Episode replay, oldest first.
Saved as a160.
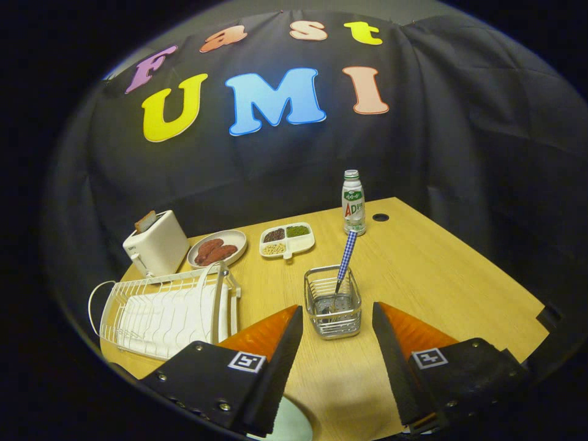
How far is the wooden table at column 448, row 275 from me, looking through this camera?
293 mm.
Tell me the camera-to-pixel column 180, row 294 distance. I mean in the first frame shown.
It's roughly 416 mm from the lens.
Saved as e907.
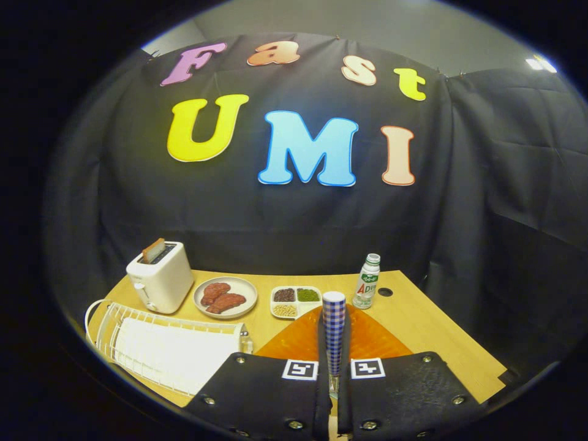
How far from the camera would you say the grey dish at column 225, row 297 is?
Its depth is about 525 mm.
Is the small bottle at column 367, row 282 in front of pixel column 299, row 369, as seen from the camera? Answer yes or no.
no
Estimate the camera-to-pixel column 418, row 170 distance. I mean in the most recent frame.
Pixel column 418, row 170 sits about 721 mm away.
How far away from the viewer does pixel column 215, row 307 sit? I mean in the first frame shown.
Depth: 264 mm.
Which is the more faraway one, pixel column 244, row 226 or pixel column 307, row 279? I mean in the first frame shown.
Pixel column 244, row 226 is further away.
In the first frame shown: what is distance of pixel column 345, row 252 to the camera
267 mm.
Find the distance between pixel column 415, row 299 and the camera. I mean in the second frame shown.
It's 519 mm away.
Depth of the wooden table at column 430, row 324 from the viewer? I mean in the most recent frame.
That's 384 mm.
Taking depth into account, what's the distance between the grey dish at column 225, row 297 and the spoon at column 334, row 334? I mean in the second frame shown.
Looks like 520 mm.
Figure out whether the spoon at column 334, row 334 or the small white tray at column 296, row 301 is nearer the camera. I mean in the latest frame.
the spoon
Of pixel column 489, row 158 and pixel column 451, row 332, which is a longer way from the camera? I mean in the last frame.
I'd go with pixel column 489, row 158.
